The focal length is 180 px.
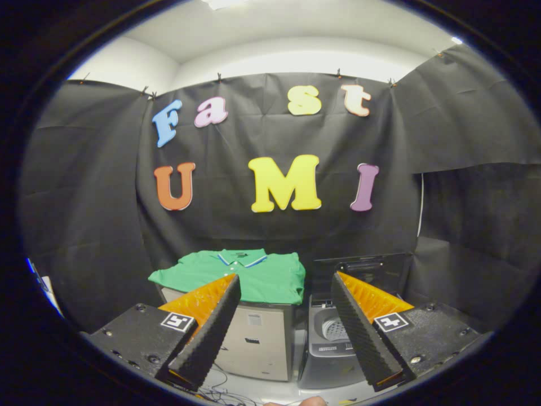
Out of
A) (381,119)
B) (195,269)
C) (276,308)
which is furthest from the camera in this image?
(381,119)

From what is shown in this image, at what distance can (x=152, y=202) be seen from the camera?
1.06 meters

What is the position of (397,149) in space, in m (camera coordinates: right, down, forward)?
(0.772, -0.389, 0.877)

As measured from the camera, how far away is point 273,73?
0.95 metres

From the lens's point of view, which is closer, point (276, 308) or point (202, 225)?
point (276, 308)

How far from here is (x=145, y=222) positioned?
3.524 feet

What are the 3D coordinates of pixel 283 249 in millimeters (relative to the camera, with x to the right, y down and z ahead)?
(74, 311, 1028)

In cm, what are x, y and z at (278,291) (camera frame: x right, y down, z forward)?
(1.4, 24.1, 38.5)

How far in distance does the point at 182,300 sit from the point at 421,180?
127.2 centimetres

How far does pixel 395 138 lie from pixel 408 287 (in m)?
1.13

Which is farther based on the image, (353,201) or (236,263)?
(353,201)

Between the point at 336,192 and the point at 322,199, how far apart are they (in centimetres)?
9.3

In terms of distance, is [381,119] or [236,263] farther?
[381,119]

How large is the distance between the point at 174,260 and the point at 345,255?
1.14m

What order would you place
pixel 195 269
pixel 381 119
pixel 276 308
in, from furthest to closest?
1. pixel 381 119
2. pixel 195 269
3. pixel 276 308

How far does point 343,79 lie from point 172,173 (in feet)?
4.56

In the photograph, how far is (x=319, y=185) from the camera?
972mm

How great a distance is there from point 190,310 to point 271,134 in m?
1.04

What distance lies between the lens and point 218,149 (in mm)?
1022

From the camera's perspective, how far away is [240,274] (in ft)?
1.53

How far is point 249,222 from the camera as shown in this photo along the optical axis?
1029 millimetres

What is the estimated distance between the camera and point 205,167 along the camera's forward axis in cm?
103.9

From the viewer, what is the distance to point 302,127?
95.9 centimetres
